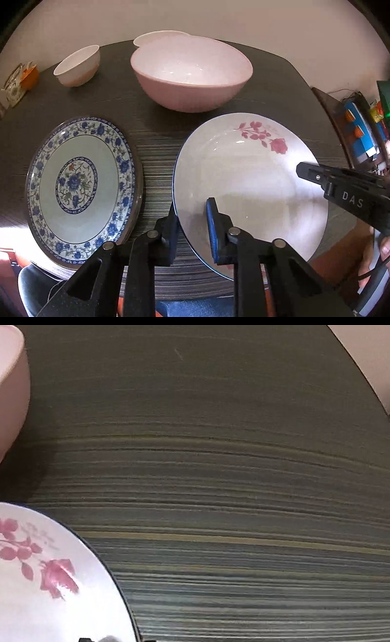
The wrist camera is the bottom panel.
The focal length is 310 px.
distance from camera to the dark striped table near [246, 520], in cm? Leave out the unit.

18.0

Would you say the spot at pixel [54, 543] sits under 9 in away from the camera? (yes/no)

yes

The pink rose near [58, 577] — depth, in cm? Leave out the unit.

10.7

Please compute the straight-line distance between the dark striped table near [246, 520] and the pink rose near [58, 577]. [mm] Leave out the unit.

111

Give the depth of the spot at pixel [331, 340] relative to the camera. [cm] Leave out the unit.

34.4

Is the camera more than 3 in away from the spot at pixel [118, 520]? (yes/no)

yes

